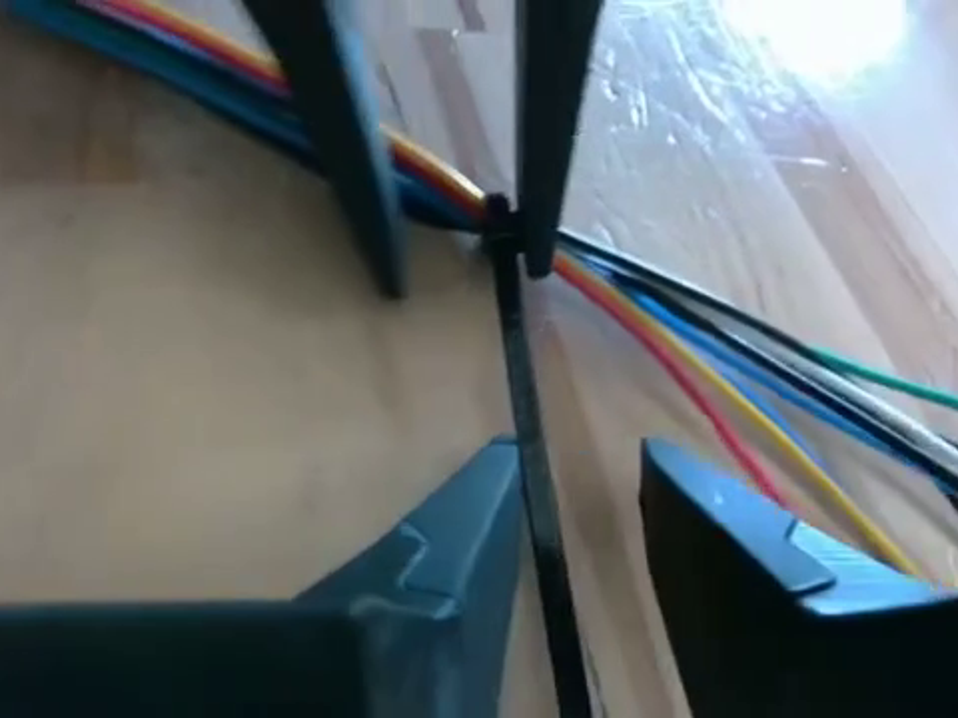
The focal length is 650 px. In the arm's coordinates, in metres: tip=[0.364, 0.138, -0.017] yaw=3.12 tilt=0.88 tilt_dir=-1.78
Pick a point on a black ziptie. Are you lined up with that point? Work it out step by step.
Black ziptie: pixel (521, 379)
Where the gripper would land, going straight down: (579, 479)
Gap right in the image ~ -0.010 m
Gap up in the image ~ 0.018 m
Image right, in the arm's axes = (cos(yaw), sin(yaw)) = (cos(3.12), sin(3.12)) = (-1.000, 0.022)
Image up, in the arm's axes = (-sin(yaw), cos(yaw)) = (-0.022, -1.000)
Move = gap right * image right + gap up * image up = -0.010 * (-1.000, 0.022) + 0.018 * (-0.022, -1.000) = (0.010, -0.018) m
Goal = tip + move = (0.364, 0.138) + (0.010, -0.018) = (0.374, 0.120) m
Distance to move = sqrt(0.010**2 + (-0.018)**2) = 0.021 m
Lined up (within 0.02 m)? 0.021 >= 0.02, so no
